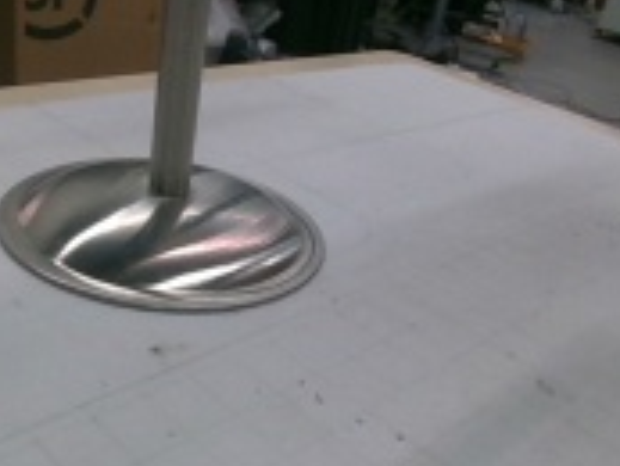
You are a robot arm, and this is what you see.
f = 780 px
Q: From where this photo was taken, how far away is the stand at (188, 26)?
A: About 325 millimeters.
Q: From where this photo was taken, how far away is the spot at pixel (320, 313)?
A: About 321 millimeters.
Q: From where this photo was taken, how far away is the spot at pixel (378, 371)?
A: About 291 millimeters.
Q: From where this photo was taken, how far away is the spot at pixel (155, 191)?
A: About 368 millimeters.
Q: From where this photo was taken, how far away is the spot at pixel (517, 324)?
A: About 346 millimeters.
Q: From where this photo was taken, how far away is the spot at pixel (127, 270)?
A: About 313 millimeters.
